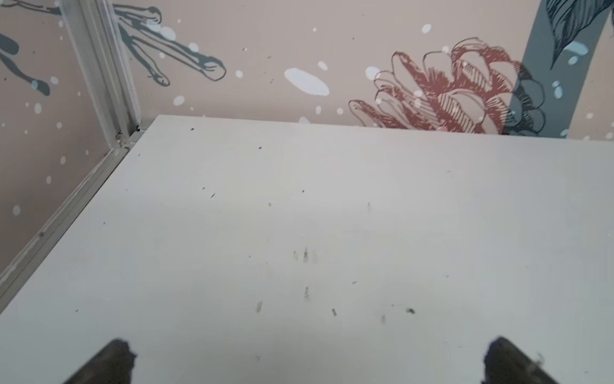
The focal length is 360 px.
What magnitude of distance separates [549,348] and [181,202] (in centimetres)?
34.3

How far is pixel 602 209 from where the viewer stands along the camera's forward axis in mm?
382

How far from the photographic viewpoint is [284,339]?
0.930 feet

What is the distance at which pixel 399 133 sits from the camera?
0.483 metres

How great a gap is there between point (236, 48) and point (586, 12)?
43.3 cm

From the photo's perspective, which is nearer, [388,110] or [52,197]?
[52,197]

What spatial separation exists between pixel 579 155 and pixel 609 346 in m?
0.255

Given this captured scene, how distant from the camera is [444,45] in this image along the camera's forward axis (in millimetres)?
447

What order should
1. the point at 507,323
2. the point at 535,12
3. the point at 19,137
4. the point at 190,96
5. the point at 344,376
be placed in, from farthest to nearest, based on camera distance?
the point at 190,96 > the point at 535,12 > the point at 19,137 > the point at 507,323 > the point at 344,376

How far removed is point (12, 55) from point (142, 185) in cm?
17.6

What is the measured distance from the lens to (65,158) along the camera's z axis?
44.3 cm

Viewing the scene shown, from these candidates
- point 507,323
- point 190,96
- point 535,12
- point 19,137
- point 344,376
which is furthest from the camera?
point 190,96

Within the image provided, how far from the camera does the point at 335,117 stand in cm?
51.5

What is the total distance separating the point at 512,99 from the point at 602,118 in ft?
0.416

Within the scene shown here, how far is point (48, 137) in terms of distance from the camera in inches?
16.36

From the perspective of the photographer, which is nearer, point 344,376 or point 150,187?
point 344,376

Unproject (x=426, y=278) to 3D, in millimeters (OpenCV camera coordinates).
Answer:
(103, 68, 322)

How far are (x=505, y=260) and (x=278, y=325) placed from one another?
0.210 meters

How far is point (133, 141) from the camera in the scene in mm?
495

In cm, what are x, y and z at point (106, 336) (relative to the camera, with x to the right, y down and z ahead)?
(-15.1, 9.9, 28.3)

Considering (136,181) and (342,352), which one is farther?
(136,181)

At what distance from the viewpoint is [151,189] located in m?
0.399

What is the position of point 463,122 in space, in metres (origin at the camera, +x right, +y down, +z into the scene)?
(0.221, -0.094, 0.506)
